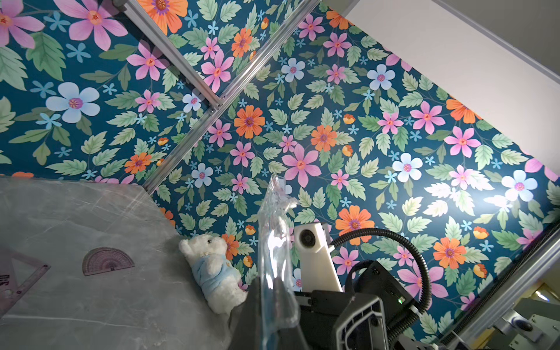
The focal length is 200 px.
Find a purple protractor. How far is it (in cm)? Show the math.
Location: (107, 260)
Edge pixels: (104, 247), (109, 271)
Apparent span = sqrt((109 - 104)^2 + (271 - 247)^2) = 25 px
Physical span ≈ 5.3 cm
Depth = focal length * physical span / apparent span = 200 * 5.3 / 25 = 42.4 cm
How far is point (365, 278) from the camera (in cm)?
25.6
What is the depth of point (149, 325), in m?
0.384
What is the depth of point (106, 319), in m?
0.337
